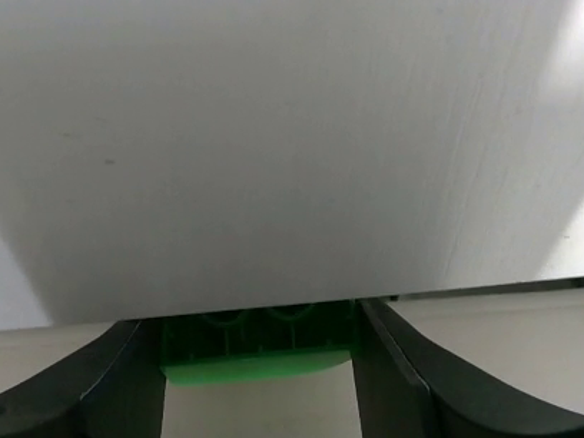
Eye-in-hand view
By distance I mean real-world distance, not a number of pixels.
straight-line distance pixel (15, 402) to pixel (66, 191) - 3.2 centimeters.
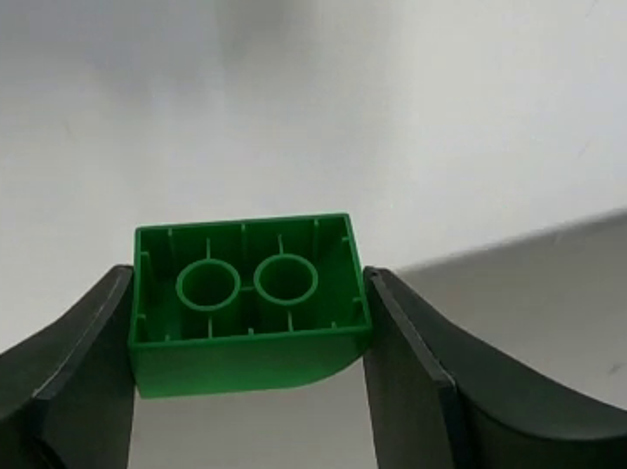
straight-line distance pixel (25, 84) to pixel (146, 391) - 9.4 centimeters.
